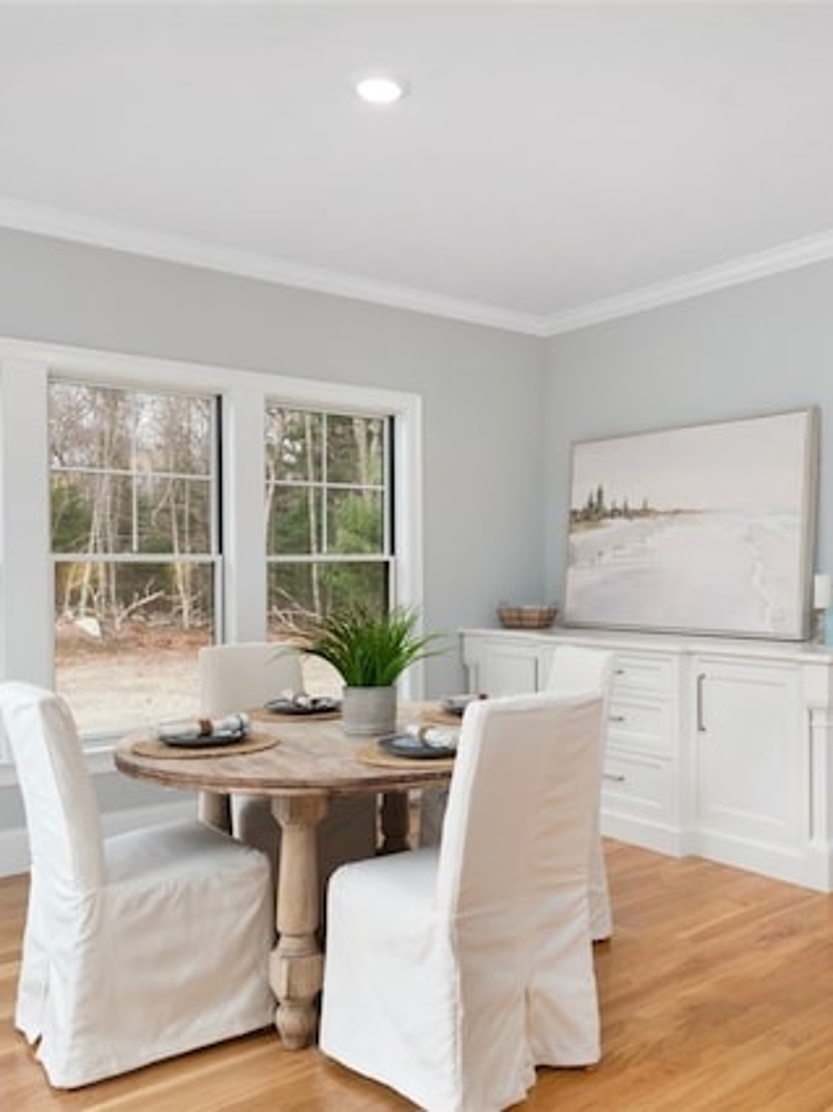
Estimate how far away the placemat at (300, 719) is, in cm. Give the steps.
Edges: (245, 714), (341, 715)
Actual span ≈ 33.2 cm
Span in pixels = sqrt((341 - 245)^2 + (715 - 714)^2) = 96 px
Focal length ≈ 1010 px
Depth = focal length * actual span / span in pixels = 1010 * 33.2 / 96 = 349.3 cm
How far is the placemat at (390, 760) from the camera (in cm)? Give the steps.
Edges: (356, 748), (452, 765)
Actual span ≈ 26.3 cm
Span in pixels = sqrt((452 - 356)^2 + (765 - 748)^2) = 97 px
Depth = focal length * actual span / span in pixels = 1010 * 26.3 / 97 = 273.8 cm
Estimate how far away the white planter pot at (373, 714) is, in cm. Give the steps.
Edges: (341, 711), (397, 711)
Actual span ≈ 17.6 cm
Span in pixels = 397 - 341 = 56 px
Depth = focal length * actual span / span in pixels = 1010 * 17.6 / 56 = 317.4 cm
